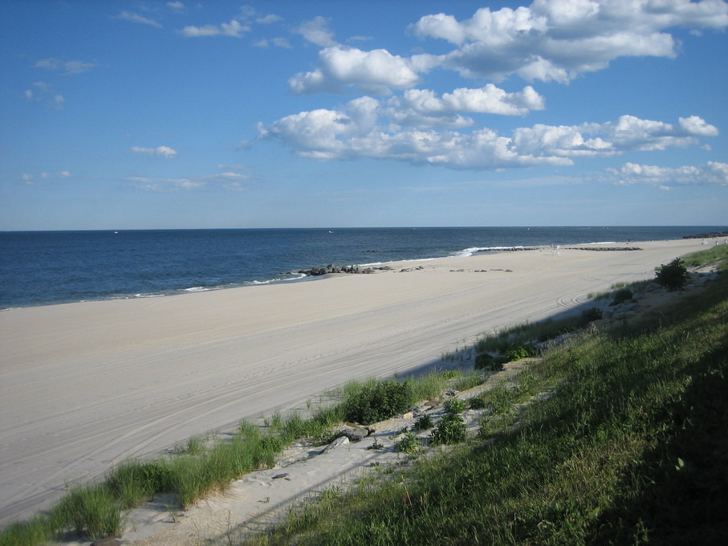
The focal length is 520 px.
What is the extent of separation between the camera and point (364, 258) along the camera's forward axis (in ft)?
243

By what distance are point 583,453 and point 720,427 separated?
112 centimetres

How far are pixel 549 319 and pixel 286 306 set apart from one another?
13.1m

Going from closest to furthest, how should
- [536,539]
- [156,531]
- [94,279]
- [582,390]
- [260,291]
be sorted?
1. [536,539]
2. [156,531]
3. [582,390]
4. [260,291]
5. [94,279]

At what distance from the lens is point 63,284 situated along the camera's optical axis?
142ft

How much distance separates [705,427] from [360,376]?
894 cm

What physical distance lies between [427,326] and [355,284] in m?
16.9

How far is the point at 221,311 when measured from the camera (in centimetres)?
2527

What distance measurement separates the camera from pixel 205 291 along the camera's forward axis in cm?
3588

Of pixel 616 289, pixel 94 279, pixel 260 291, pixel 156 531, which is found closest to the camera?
pixel 156 531

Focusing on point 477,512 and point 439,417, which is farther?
point 439,417

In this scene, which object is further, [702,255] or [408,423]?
[702,255]

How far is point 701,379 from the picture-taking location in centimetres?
536

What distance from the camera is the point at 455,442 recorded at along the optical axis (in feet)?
21.5

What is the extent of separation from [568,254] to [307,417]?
184 feet

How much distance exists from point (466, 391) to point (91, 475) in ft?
21.0

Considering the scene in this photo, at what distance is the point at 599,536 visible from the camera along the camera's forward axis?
141 inches

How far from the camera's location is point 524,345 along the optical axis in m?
13.1

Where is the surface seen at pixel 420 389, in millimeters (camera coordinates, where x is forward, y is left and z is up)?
(9945, -1082, -2203)

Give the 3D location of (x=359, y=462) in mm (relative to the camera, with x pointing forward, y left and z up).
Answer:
(6664, 61, -2416)

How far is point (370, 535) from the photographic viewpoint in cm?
432

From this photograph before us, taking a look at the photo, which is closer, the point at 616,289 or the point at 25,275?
the point at 616,289

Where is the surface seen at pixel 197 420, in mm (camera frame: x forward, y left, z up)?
(10164, 3240, -2859)
